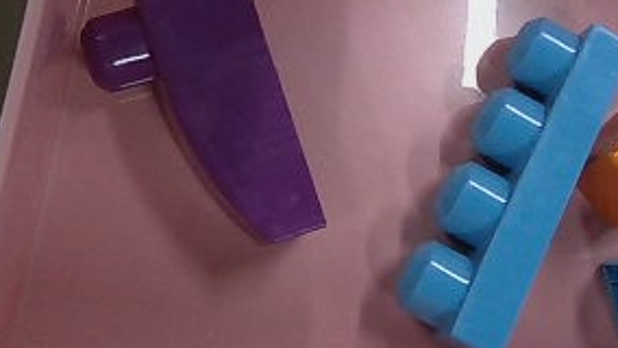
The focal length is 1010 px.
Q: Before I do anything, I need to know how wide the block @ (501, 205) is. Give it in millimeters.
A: About 35 mm.
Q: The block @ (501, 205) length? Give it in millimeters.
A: About 120 mm.
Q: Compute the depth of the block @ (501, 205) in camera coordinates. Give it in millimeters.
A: About 354 mm.
